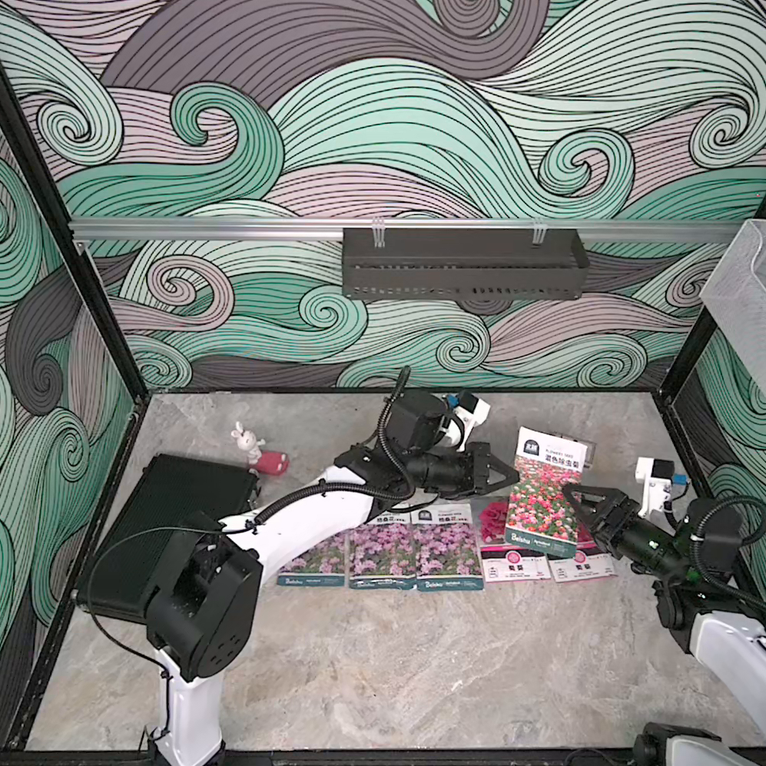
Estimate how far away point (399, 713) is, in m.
0.814
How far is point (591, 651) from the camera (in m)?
0.868
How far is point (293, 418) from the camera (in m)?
1.195
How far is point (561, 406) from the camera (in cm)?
121.0
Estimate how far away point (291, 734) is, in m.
0.795
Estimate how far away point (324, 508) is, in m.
0.585
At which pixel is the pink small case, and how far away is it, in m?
(270, 462), 1.102 m
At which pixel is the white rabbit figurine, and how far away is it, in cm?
(247, 439), 104.7 cm
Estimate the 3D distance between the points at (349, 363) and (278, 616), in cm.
56.0
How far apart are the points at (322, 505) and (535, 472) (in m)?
0.365
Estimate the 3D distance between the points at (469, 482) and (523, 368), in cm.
58.8
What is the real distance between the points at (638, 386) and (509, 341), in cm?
34.0
